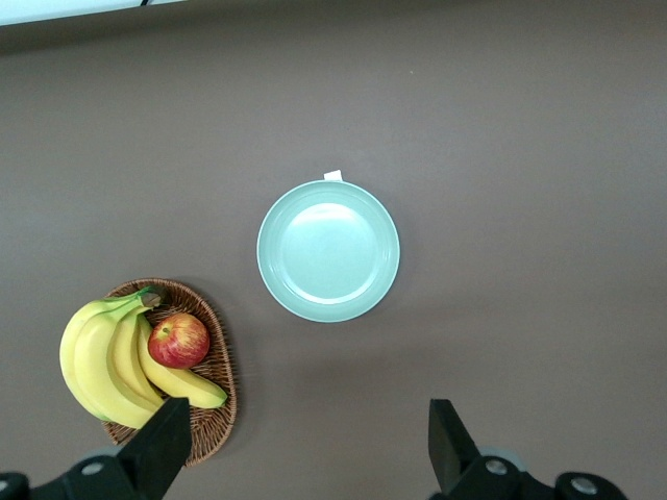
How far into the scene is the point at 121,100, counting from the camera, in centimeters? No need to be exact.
59 centimeters.
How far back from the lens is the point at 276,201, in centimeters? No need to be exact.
55 centimeters.
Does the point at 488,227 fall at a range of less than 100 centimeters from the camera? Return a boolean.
True
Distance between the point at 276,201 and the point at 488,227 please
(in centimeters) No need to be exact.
30 centimeters.
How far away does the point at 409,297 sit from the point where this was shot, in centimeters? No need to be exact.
58 centimeters.
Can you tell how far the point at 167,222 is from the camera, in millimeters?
593 millimeters.
